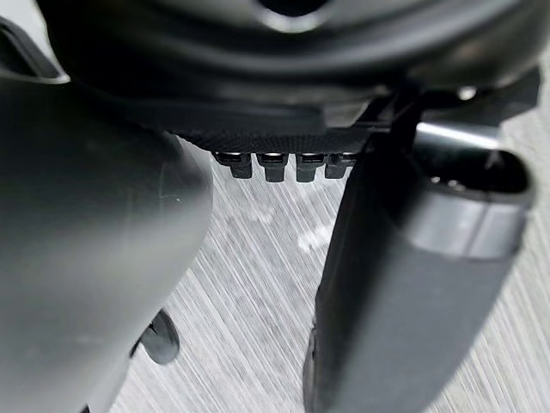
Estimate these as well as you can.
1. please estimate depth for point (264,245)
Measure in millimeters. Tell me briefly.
It's about 604mm away.
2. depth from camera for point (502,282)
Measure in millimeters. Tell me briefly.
Around 43mm.
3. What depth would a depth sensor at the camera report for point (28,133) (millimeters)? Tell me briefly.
Approximately 72mm.
